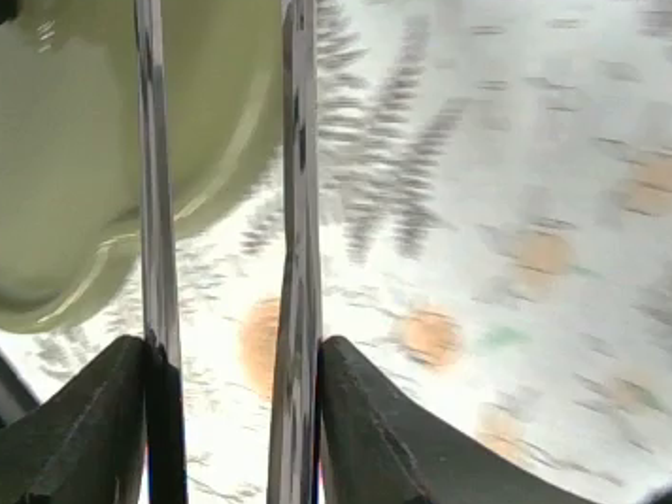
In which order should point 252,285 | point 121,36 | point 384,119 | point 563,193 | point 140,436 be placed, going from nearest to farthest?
point 140,436, point 563,193, point 384,119, point 252,285, point 121,36

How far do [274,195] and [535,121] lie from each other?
92 mm

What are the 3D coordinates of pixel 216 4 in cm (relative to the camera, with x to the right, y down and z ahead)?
(-4.2, -8.6, 28.1)

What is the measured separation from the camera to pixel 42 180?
0.346 meters

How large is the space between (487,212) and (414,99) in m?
0.041

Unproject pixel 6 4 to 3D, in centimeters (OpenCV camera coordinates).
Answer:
(-13.5, -10.2, 32.0)

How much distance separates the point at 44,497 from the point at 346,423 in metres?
0.044

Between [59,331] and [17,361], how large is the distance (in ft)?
0.138

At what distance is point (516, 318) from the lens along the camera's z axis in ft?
0.779

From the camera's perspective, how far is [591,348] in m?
0.227

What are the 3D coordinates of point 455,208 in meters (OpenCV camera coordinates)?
(0.034, -0.013, 0.245)

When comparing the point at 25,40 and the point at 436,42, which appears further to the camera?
the point at 25,40

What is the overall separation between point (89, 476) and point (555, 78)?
0.582ft

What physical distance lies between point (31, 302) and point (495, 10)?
23.2 cm

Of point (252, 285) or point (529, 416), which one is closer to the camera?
point (529, 416)

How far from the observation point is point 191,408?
0.313 m

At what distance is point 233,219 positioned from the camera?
0.293 meters

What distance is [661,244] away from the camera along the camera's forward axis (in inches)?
8.47

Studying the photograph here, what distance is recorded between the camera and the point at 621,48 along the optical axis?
0.216 m

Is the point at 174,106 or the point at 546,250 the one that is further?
the point at 174,106

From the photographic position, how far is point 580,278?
0.744 feet

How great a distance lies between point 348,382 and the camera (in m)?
0.116

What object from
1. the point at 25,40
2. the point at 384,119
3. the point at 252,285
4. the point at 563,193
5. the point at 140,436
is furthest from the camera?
the point at 25,40
